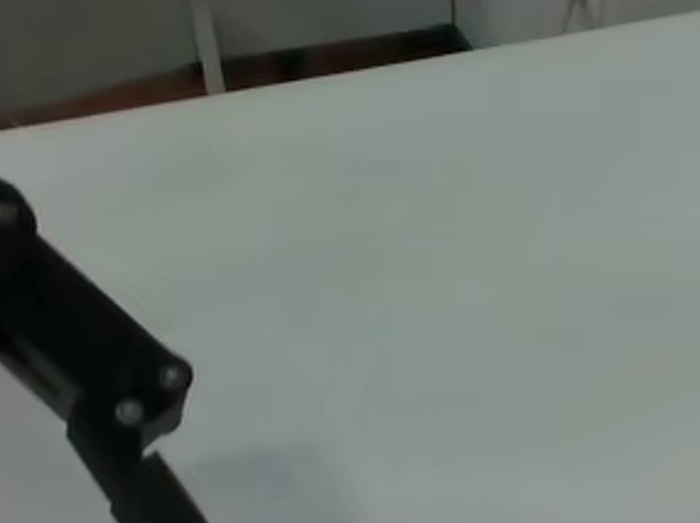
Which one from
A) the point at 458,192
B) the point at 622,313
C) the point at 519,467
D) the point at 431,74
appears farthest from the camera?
the point at 431,74

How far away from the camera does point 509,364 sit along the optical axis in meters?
0.49

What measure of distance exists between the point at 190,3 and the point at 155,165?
1037 millimetres

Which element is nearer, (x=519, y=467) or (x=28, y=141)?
(x=519, y=467)

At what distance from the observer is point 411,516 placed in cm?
43.6

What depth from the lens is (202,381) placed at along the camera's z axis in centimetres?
49.6

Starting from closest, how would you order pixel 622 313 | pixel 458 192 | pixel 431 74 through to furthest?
pixel 622 313, pixel 458 192, pixel 431 74

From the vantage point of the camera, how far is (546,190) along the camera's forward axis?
1.902 feet

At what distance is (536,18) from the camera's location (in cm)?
142.6

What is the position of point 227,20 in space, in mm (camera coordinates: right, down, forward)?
(-135, -265, 1659)

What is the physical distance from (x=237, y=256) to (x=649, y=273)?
0.15 meters

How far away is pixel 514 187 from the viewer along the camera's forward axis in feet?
1.91

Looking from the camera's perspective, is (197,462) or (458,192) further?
(458,192)

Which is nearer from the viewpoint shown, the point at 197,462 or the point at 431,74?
the point at 197,462

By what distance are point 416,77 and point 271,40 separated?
1045 mm

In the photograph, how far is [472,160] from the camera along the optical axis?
60.3 cm

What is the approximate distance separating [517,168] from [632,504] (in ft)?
0.64

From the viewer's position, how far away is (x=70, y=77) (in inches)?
65.40

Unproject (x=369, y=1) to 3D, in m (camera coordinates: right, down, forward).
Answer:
(0.023, -0.294, 1.688)

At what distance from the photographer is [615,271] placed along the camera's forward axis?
532 mm

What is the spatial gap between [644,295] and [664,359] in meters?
0.04

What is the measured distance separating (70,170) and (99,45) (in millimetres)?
1058

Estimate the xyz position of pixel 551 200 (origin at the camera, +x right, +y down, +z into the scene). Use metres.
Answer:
(0.078, -0.024, 0.574)
